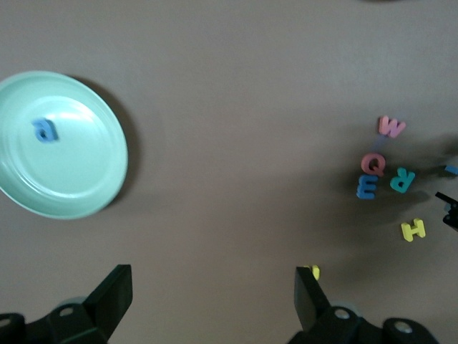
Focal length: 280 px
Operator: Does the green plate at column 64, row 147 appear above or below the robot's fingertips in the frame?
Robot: Above.
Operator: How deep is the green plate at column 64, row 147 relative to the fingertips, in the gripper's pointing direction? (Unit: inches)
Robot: 9.2in.
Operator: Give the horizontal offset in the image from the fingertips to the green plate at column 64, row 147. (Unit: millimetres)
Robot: Left by 227mm.
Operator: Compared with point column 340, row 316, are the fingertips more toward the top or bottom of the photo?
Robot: Top.
